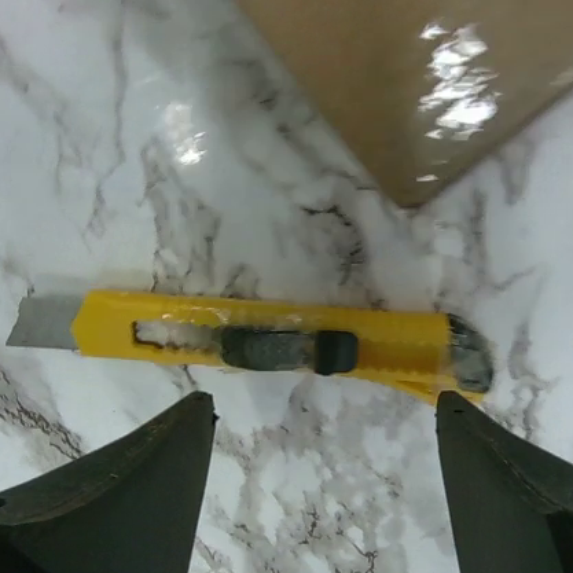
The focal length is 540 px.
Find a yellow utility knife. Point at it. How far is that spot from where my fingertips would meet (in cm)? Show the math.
Where the fingertips would meet: at (322, 404), depth ≈ 14.9 cm
Yellow utility knife: at (421, 353), depth ≈ 16.6 cm
Forward = object depth − fingertip depth = 16.6 − 14.9 = 1.7 cm
Right of the fingertips ≈ 3.0 cm
Down from the fingertips ≈ -1.3 cm
Straight-line distance = √(forward² + right² + down²) = √(1.7² + 3.0² + (-1.3)²) = 3.7 cm
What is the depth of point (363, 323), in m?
0.162
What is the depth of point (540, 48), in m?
0.132
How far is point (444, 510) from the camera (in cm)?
21.4
